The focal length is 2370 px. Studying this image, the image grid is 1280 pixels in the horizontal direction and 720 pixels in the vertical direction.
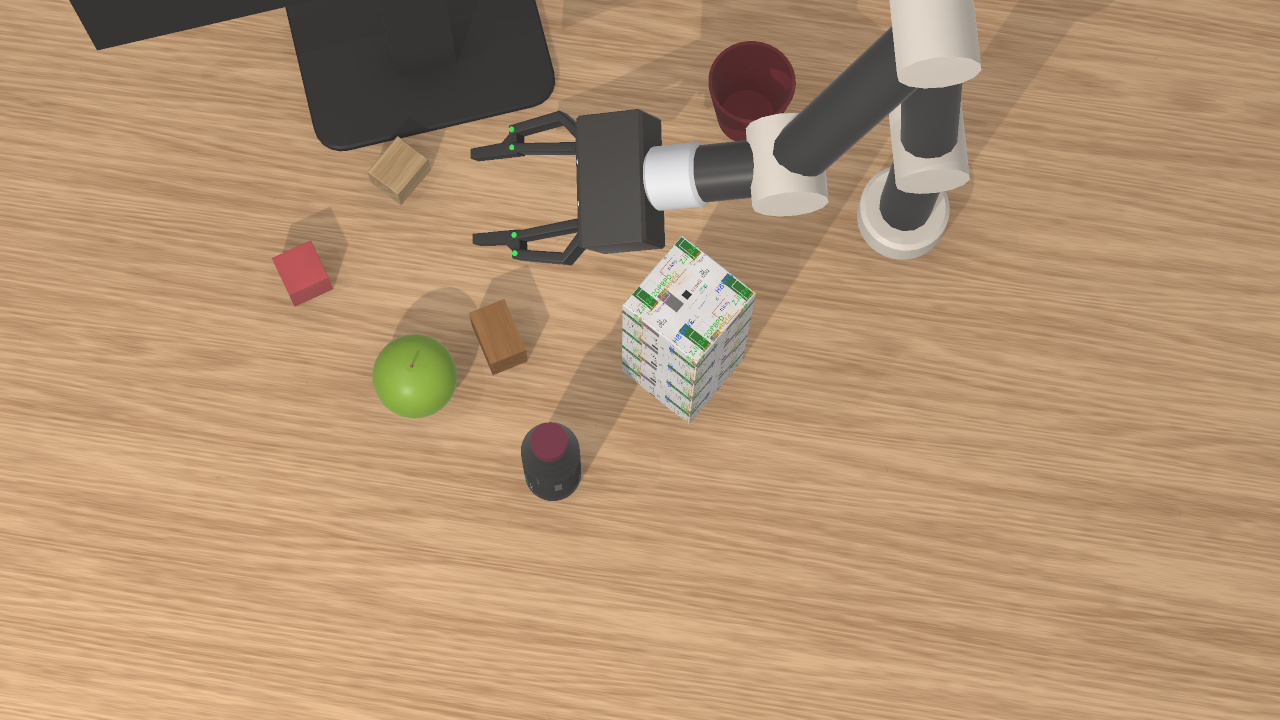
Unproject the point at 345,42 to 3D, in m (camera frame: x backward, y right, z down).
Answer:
(-2.120, -0.264, -0.284)

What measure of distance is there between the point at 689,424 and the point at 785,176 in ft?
1.002

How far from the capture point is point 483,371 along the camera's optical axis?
205.4cm

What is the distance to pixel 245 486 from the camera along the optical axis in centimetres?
202.6

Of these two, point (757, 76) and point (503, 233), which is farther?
point (757, 76)

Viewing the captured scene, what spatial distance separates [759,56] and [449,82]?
0.915 feet

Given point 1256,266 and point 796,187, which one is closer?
point 796,187

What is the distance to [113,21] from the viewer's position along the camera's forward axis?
1.921 meters

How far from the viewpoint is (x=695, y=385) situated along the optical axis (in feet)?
6.288

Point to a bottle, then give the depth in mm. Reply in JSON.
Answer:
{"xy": [551, 461], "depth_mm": 1915}

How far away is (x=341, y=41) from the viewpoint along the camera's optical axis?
2120 mm

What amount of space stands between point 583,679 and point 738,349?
306 millimetres

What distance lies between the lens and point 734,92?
83.35 inches

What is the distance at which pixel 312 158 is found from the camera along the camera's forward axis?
2102mm

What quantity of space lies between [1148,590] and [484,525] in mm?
568

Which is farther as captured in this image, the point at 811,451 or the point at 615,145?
the point at 811,451

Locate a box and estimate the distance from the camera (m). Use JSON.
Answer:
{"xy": [685, 329], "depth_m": 1.847}

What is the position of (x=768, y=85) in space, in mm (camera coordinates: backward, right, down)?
(-2097, 114, -243)

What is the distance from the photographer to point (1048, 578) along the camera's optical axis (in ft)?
6.602
